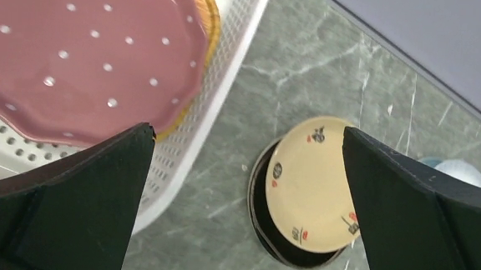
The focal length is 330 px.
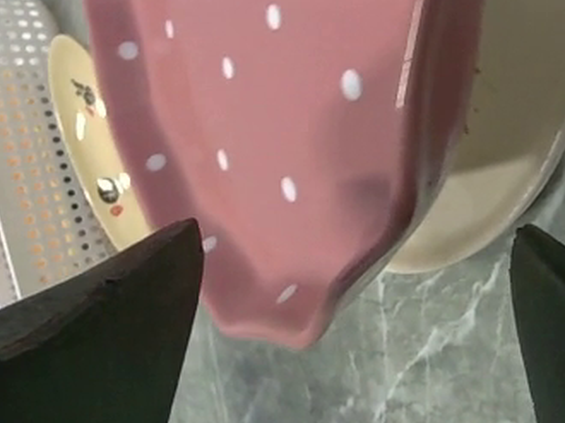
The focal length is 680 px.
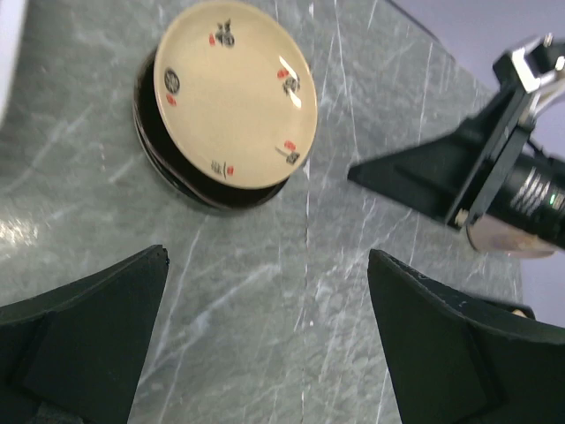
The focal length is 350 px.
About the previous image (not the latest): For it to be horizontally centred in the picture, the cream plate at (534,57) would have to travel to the left.
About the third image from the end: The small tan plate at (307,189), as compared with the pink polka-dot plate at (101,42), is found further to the right in the image.
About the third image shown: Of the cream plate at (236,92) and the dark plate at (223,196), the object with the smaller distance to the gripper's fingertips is the dark plate.
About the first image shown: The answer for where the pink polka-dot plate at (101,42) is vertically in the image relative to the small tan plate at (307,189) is up.
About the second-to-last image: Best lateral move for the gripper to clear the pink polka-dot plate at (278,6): right.
